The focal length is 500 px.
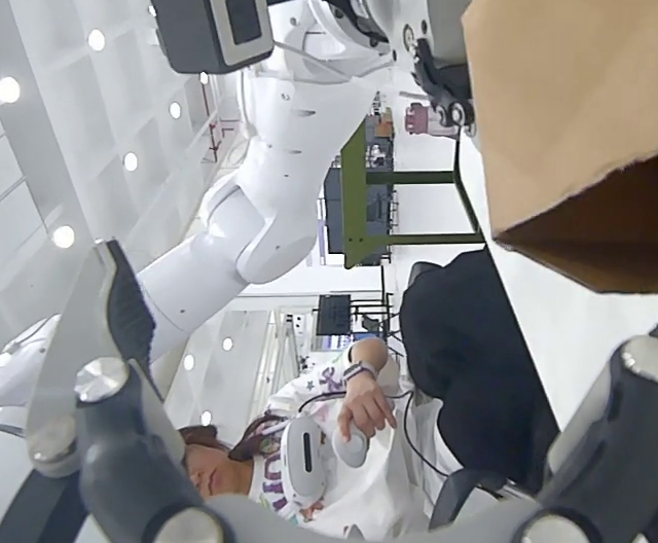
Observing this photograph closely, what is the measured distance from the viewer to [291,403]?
3.601 feet

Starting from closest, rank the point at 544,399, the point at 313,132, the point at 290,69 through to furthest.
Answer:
1. the point at 290,69
2. the point at 313,132
3. the point at 544,399

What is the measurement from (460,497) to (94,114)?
557.1 cm

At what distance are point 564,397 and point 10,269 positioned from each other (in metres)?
5.34

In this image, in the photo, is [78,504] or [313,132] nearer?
[78,504]

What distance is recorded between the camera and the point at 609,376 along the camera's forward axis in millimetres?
72

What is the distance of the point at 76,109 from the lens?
16.450ft

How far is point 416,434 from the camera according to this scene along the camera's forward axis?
959mm

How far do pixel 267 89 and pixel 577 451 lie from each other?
349 millimetres

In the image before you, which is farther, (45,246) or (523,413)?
(45,246)

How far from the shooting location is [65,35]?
4.82 meters

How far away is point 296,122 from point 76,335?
1.053 ft

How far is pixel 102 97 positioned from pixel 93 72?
10.22 inches

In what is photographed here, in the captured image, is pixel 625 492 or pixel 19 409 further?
pixel 19 409

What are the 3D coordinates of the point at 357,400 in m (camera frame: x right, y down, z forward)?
(0.057, 0.243, 0.990)

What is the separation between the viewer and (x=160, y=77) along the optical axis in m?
6.07

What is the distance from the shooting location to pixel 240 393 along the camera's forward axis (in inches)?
231.85

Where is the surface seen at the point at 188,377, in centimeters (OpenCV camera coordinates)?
(-151.9, 112.3, 581.9)

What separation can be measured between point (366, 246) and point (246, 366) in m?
5.14

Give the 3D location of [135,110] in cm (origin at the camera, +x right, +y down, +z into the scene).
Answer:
(-222.8, -187.9, 576.0)

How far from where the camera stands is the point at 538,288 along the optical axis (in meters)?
0.40

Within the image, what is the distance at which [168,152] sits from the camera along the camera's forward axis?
644.6cm

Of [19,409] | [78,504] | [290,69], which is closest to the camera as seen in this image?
[78,504]
